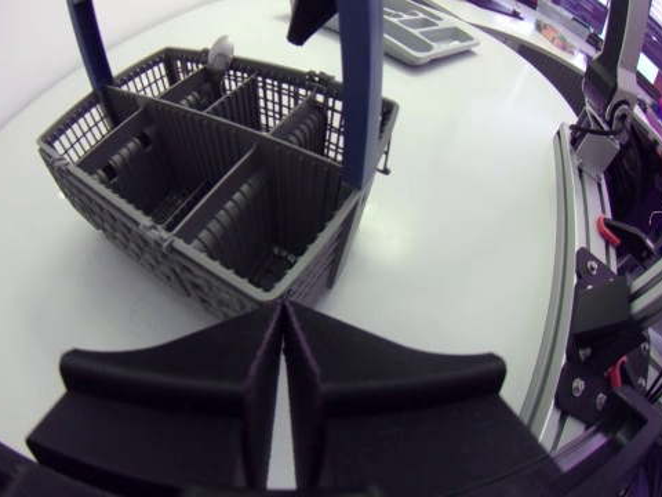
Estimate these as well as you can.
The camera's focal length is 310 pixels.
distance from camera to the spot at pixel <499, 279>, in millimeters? 264 millimeters
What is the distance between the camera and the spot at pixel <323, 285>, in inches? 8.7 inches
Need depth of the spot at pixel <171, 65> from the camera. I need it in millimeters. 244 millimeters
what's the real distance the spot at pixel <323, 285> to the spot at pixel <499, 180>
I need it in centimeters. 26.0 centimeters
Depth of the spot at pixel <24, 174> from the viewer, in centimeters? 26.4 centimeters
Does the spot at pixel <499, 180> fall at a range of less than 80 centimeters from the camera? Yes
